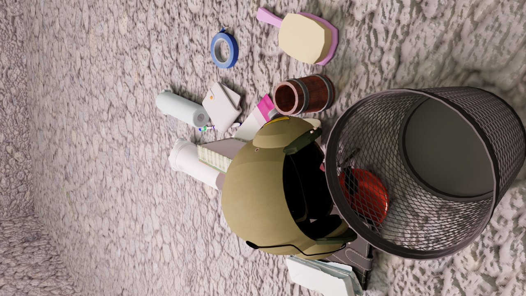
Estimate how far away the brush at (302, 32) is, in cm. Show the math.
Edges: (256, 15), (336, 49)
Actual span across the view ≈ 18.4 cm
Span in pixels = √((336 − 256)² + (49 − 15)²) = 87 px
Focal length ≈ 380 px
Distance from the camera = focal length × actual span ÷ span in pixels = 380 × 18.4 ÷ 87 = 80.4 cm
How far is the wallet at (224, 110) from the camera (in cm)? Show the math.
Edges: (239, 94), (215, 128)
Actual span across the view ≈ 11.0 cm
Span in pixels = √((239 − 215)² + (128 − 94)²) = 42 px
Distance from the camera = focal length × actual span ÷ span in pixels = 380 × 11.0 ÷ 42 = 99.5 cm
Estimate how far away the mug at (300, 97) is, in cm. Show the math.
Edges: (273, 100), (334, 89)
Actual span across the view ≈ 12.9 cm
Span in pixels = √((334 − 273)² + (100 − 89)²) = 62 px
Distance from the camera = focal length × actual span ÷ span in pixels = 380 × 12.9 ÷ 62 = 79.1 cm
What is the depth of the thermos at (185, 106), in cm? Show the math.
Edges: (156, 97), (208, 121)
Actual span across the view ≈ 17.4 cm
Span in pixels = √((208 − 156)² + (121 − 97)²) = 57 px
Distance from the camera = focal length × actual span ÷ span in pixels = 380 × 17.4 ÷ 57 = 116.0 cm
